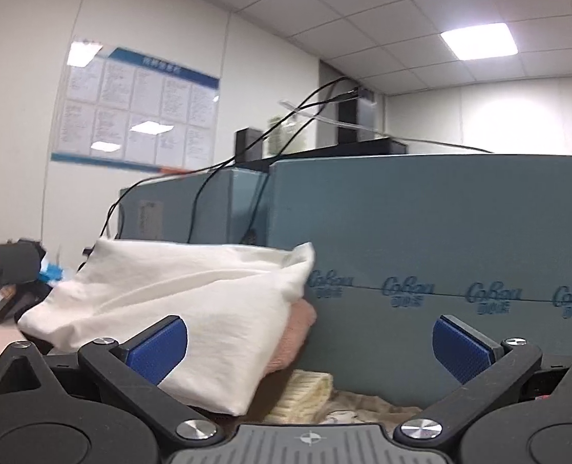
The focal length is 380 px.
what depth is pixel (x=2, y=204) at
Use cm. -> 165.9
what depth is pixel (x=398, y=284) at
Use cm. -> 39.4
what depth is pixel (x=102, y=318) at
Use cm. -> 30.1
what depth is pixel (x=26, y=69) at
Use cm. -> 166.0
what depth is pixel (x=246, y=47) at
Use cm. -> 280.4
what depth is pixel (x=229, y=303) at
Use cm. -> 31.4
